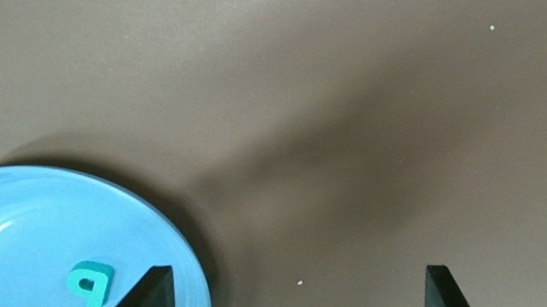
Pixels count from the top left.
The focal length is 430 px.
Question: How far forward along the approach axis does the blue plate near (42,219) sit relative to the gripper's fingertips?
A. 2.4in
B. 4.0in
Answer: B. 4.0in

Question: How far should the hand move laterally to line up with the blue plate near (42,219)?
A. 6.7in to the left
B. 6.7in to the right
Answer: A. 6.7in to the left

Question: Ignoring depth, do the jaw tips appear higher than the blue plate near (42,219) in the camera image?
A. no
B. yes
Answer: A. no

